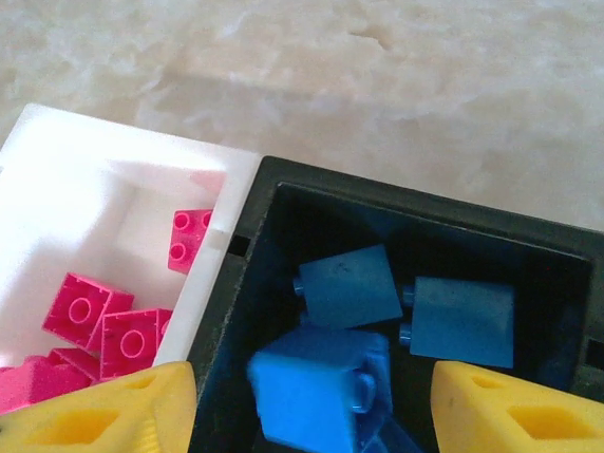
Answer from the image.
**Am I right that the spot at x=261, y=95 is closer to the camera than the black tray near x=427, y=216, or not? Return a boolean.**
false

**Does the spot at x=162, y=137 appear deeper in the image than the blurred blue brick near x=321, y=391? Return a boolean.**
true

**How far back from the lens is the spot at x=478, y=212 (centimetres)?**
12.9 cm

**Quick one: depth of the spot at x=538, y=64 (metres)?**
0.219 m

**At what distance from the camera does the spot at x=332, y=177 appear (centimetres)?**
14.4 cm

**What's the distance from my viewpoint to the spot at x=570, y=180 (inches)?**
7.8 in

